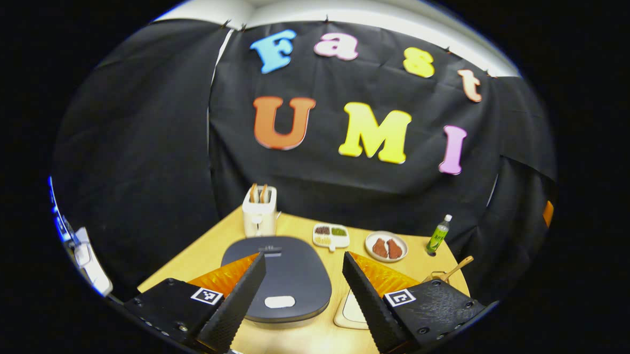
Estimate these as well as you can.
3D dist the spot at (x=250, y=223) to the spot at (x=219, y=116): 65.0 centimeters
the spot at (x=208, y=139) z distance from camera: 77.5 centimeters
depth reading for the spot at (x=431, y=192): 71.8 centimeters
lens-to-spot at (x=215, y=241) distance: 48.0 centimeters
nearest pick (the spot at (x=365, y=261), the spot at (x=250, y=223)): the spot at (x=365, y=261)
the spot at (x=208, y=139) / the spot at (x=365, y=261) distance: 95.5 centimeters
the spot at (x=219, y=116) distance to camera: 74.4 centimeters
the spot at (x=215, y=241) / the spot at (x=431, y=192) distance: 98.4 centimeters
